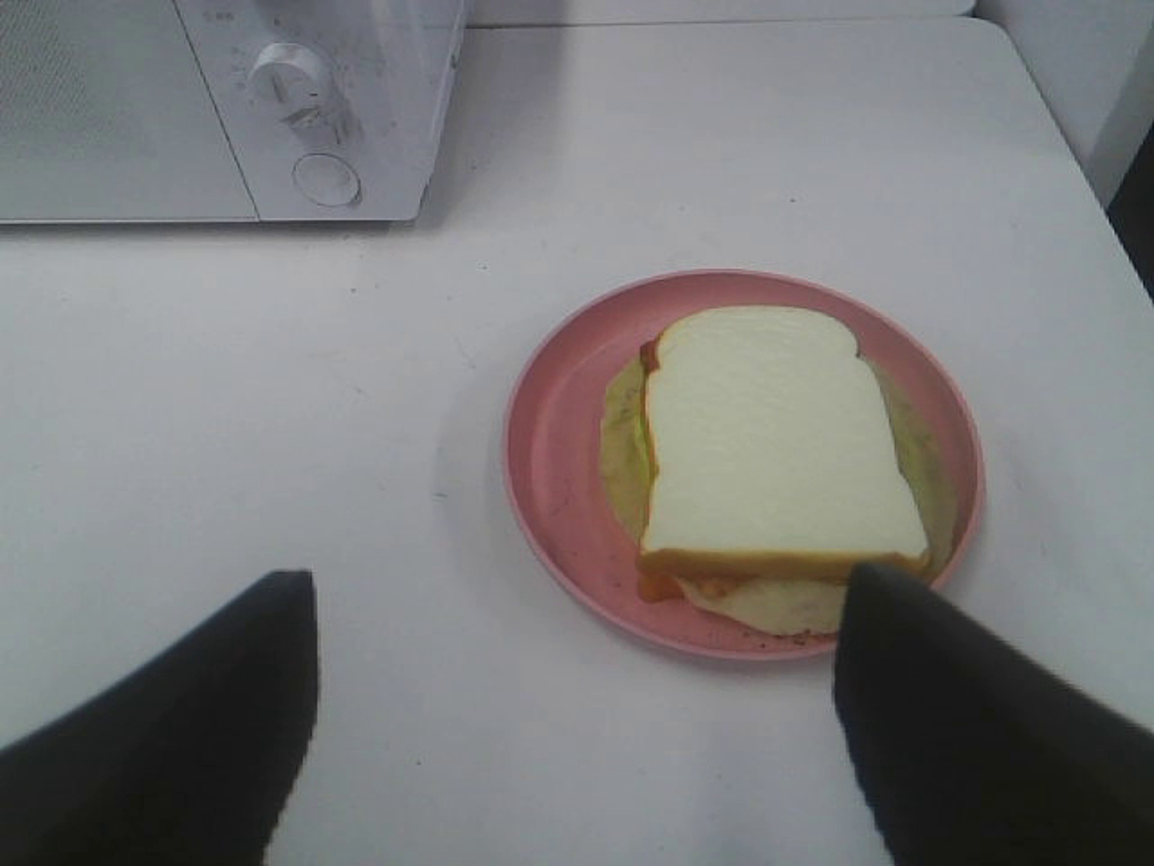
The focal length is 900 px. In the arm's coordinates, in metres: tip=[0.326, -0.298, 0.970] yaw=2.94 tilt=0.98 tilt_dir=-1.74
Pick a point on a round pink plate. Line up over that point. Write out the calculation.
Round pink plate: pixel (543, 477)
Spot straight below the gripper: below the image
Error right in the image ~ -0.020 m
Error up in the image ~ 0.165 m
Image right, in the arm's axes = (cos(yaw), sin(yaw)) = (cos(2.94), sin(2.94)) = (-0.980, 0.200)
Image up, in the arm's axes = (-sin(yaw), cos(yaw)) = (-0.200, -0.980)
Move = error right * image right + error up * image up = -0.020 * (-0.980, 0.200) + 0.165 * (-0.200, -0.980) = (-0.013, -0.166) m
New position = tip + move = (0.326, -0.298) + (-0.013, -0.166) = (0.313, -0.464) m
Length of the move = sqrt((-0.013)**2 + (-0.166)**2) = 0.167 m
Already lined up (within 0.02 m)? 0.167 >= 0.02, so no
